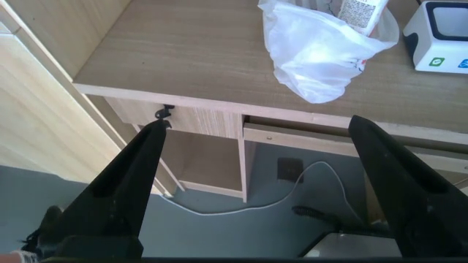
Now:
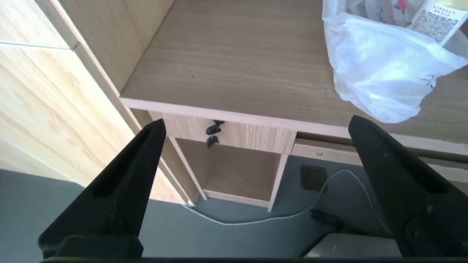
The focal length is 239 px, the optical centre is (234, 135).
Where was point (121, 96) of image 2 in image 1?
[74, 82]
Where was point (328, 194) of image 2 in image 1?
[303, 185]
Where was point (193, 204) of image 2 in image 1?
[171, 195]
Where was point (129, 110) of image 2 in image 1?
[86, 96]
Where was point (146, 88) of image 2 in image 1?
[98, 74]
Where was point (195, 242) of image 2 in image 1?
[172, 232]
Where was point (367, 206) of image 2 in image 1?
[341, 196]
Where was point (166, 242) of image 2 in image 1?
[144, 232]
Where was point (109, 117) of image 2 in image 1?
[67, 104]
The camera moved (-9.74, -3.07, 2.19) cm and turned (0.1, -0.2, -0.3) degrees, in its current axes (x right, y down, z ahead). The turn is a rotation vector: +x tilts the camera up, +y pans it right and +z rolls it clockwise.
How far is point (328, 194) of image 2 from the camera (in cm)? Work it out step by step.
In image 1: (303, 185)
Lens distortion: small
With the camera's turn undone = (303, 185) rotated by (-0.1, 0.2, 0.3) degrees = (304, 186)
Disparity in x = 304 − 328 = -24 px
Pixels from centre = 304 − 234 = 70 px
Depth = (focal length × move right − pixels from centre × move ahead) / disparity = (239 × (-9.74) − 70 × 2.19) / (-24) = (-2327.86 − 153.3) / (-24) = -2481.16 / (-24) = 103.4 cm
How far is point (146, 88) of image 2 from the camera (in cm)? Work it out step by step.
In image 1: (98, 74)
Lens distortion: small
With the camera's turn undone = (98, 74) rotated by (-0.1, 0.2, 0.3) degrees = (99, 74)
Disparity in x = 99 − 146 = -47 px
Pixels from centre = 99 − 234 = -135 px
Depth = (focal length × move right − pixels from centre × move ahead) / disparity = (239 × (-9.74) − (-135) × 2.19) / (-47) = (-2327.86 − (-295.65)) / (-47) = -2032.21 / (-47) = 43.2 cm
